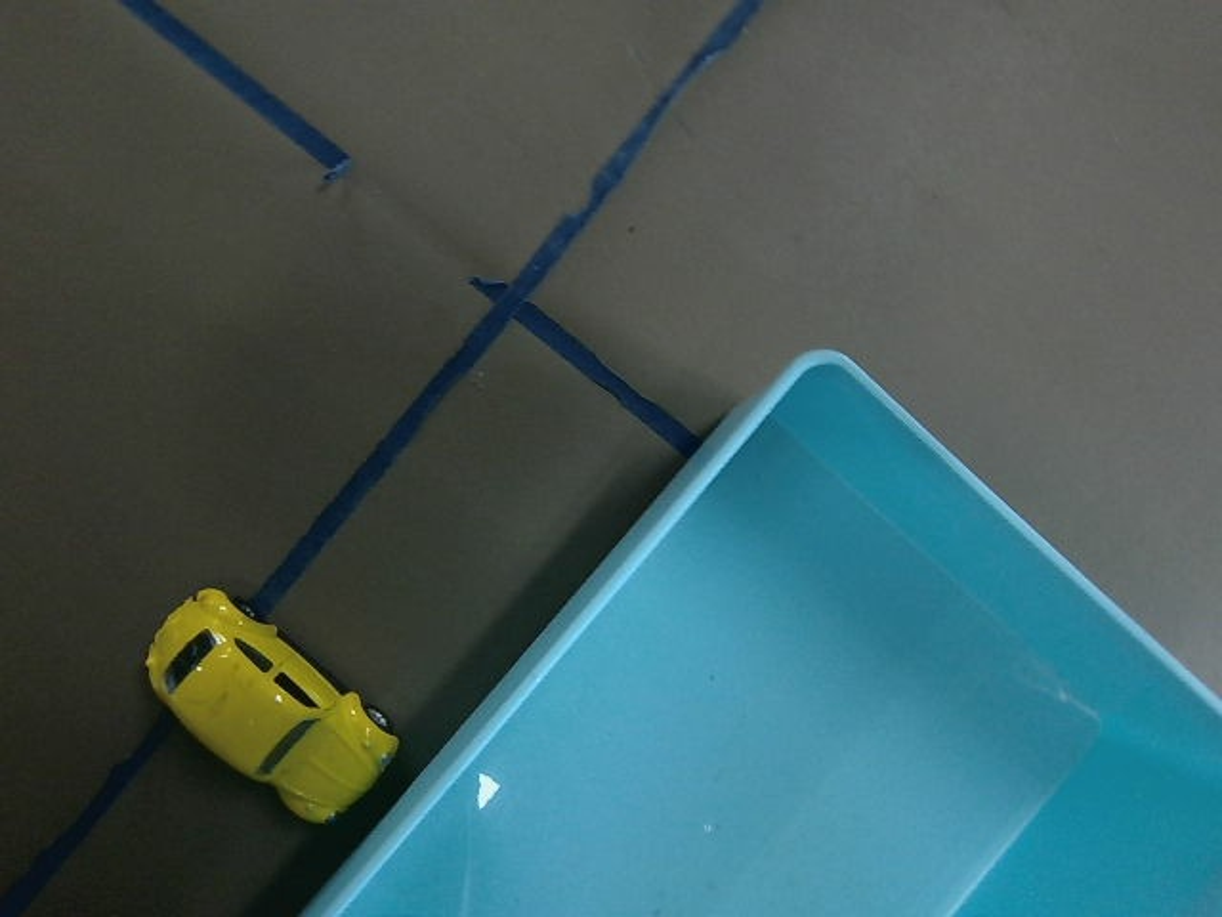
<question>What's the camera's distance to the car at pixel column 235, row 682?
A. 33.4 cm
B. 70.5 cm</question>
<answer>A</answer>
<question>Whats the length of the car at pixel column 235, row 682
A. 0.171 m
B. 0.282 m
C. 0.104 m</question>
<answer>C</answer>
